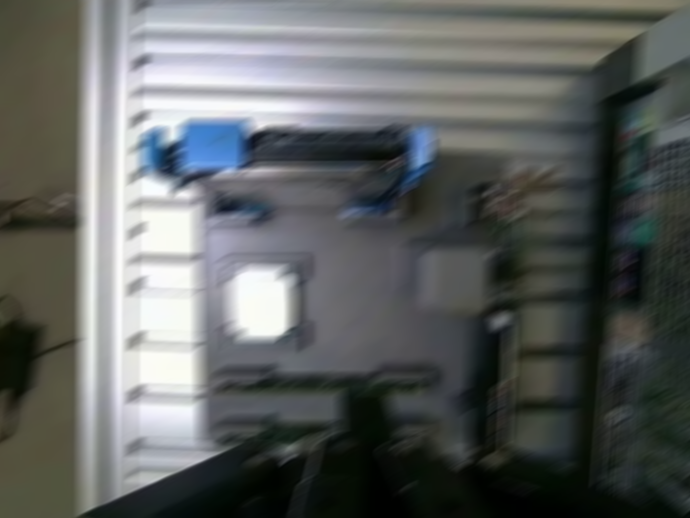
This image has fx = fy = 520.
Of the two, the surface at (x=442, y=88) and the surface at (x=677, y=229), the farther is the surface at (x=442, y=88).
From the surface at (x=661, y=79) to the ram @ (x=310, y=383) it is 28.7 cm.
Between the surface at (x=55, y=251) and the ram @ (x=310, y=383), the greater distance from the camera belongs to the surface at (x=55, y=251).
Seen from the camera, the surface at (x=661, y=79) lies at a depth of 30.3 cm.
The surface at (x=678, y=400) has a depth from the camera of 31.1 cm.
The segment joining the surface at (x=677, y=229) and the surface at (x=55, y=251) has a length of 125.9 cm.
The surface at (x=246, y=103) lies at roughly 36.4 cm from the camera.
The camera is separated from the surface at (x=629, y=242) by 33.7 cm.
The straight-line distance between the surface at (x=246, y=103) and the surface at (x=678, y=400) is 33.6 cm.
